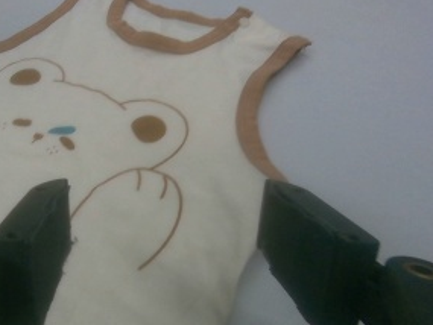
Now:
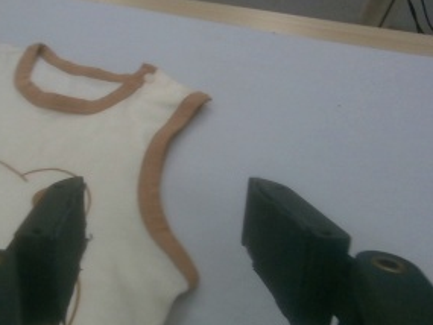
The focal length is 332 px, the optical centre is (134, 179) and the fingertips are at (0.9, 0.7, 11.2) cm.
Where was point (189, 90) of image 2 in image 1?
[287, 34]
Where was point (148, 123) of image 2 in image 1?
[243, 64]
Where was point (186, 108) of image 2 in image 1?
[283, 51]
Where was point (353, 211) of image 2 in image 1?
out of view
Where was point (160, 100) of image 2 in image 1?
[256, 43]
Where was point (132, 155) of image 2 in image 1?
[229, 92]
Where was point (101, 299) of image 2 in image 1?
[202, 212]
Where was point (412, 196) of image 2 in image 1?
out of view
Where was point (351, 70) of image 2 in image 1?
out of view
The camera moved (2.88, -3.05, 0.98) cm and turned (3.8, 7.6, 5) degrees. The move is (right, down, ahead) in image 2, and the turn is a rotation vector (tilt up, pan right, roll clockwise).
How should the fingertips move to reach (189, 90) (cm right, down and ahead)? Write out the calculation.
Same point in image 1: (287, 34)
Lens distortion: small
Without the rotation = (287, 34) rotated by (-3.8, -7.6, -5) degrees = (222, 56)
Parallax in y = 56 - 90 = -34 px
Pixels from centre = 56 - 179 = -123 px
Depth = (focal length * move down - pixels from centre * move ahead) / parallax = (332 * (-3.05) - (-123) * 0.98) / (-34) = (-1012.6 - (-120.54)) / (-34) = -892.06 / (-34) = 26.2 cm
Right of the camera = (x - centre x) * depth / focal length = (189 - 134) * 26.2 / 332 = 4.3 cm
Down from the camera = (y - centre y) * depth / focal length = (90 - 179) * 26.2 / 332 = -7.0 cm
From the fingertips = (right, down, depth) - fingertips = (4.3, -7.0, 26.2) - (0.9, 0.7, 11.2) = (3.4, -7.7, 15.0) cm
Would the fingertips close on that exact spot? no
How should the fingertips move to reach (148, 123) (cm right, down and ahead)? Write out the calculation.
Same point in image 1: (243, 64)
Lens distortion: small
Without the rotation = (243, 64) rotated by (-3.8, -7.6, -5) degrees = (185, 85)
Parallax in y = 85 - 123 = -38 px
Pixels from centre = 85 - 179 = -94 px
Depth = (focal length * move down - pixels from centre * move ahead) / parallax = (332 * (-3.05) - (-94) * 0.98) / (-38) = (-1012.6 - (-92.12)) / (-38) = -920.48 / (-38) = 24.2 cm
Right of the camera = (x - centre x) * depth / focal length = (148 - 134) * 24.2 / 332 = 1.0 cm
Down from the camera = (y - centre y) * depth / focal length = (123 - 179) * 24.2 / 332 = -4.1 cm
From the fingertips = (right, down, depth) - fingertips = (1.0, -4.1, 24.2) - (0.9, 0.7, 11.2) = (0.1, -4.8, 13.0) cm
Would the fingertips close on that exact spot? no
